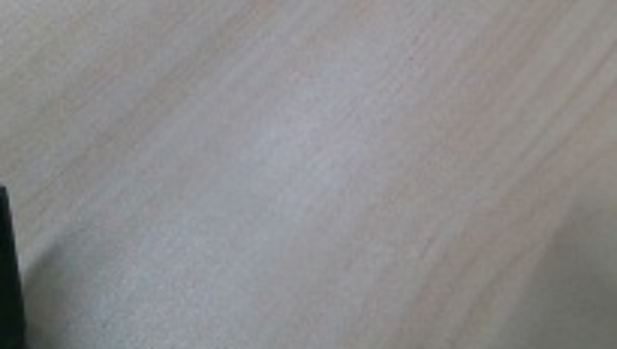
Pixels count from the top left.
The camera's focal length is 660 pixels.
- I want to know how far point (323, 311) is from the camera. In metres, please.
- That's 0.099m.
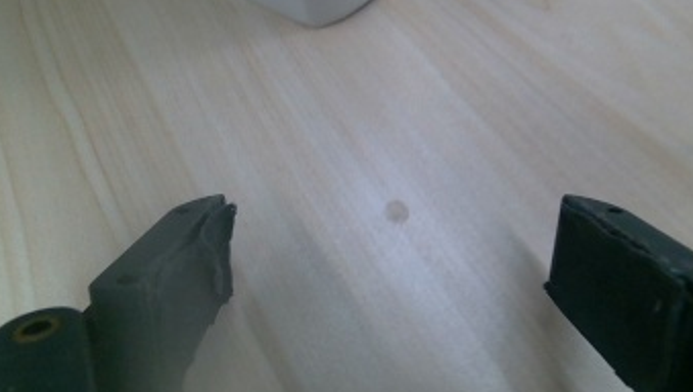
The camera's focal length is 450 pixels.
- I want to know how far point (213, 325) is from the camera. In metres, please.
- That's 0.107m.
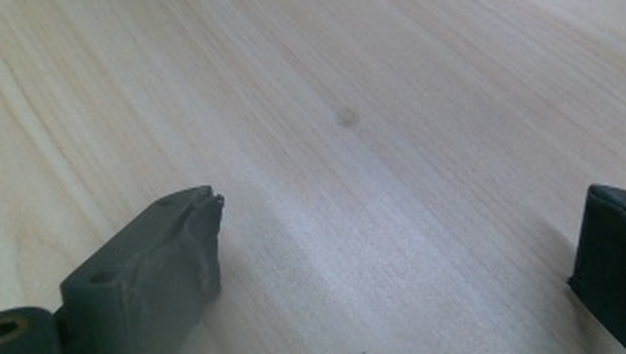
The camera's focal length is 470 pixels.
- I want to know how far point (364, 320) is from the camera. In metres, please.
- That's 0.097m.
